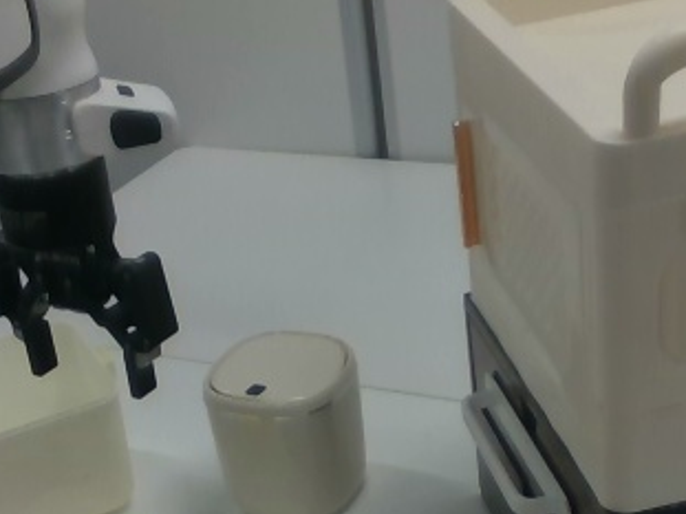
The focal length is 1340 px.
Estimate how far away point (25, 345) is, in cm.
95.8
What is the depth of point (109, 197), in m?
0.88
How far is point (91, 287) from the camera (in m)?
0.89
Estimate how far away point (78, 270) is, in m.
0.89
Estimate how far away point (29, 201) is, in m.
0.85
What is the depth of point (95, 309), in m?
0.89
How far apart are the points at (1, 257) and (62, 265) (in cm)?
6.3
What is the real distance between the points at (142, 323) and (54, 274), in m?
0.07
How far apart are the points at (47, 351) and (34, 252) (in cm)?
12.0
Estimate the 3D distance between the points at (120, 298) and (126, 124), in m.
0.13
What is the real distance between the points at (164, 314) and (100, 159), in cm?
10.9
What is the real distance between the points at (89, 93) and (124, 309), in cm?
14.6
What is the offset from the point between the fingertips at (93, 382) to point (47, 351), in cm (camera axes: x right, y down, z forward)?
-3.6, -2.3, 1.6
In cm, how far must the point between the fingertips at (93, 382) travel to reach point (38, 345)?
5.0
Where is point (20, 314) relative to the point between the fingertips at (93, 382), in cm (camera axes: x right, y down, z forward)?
-4.9, -4.7, -1.4
